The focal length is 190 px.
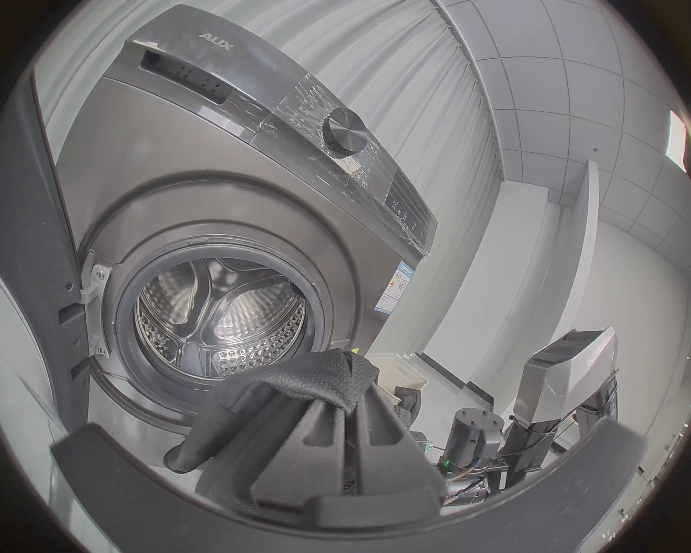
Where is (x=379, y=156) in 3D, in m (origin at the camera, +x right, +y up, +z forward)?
(0.050, 0.176, 0.245)

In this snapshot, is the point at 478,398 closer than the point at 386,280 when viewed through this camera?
No

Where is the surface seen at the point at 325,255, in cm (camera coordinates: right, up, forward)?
(-2.8, 2.8, 26.6)

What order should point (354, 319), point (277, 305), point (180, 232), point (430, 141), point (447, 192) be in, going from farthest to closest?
point (447, 192) > point (430, 141) > point (277, 305) > point (354, 319) > point (180, 232)

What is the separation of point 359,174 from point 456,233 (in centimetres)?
173.5

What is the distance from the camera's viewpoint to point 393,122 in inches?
31.54

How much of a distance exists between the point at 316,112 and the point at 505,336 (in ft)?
8.706

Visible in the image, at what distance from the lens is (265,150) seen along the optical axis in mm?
164

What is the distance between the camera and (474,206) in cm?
166.1

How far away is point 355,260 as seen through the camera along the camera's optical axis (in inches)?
11.46

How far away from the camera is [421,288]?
156.5 centimetres

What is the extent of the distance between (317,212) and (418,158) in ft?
3.589

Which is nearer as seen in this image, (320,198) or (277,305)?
(320,198)

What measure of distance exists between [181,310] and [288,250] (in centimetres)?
43.5

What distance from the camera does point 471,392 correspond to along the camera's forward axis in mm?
1798

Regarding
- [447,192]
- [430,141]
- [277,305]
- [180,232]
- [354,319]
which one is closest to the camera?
[180,232]

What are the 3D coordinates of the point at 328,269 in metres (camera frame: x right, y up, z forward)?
(-0.025, 0.008, 0.279)

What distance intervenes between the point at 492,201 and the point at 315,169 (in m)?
2.843

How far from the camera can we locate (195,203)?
0.155m

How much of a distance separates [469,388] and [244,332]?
2.625 metres

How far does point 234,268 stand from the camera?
1.459 ft

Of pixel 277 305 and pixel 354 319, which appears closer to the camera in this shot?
pixel 354 319

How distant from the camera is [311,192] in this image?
0.691ft
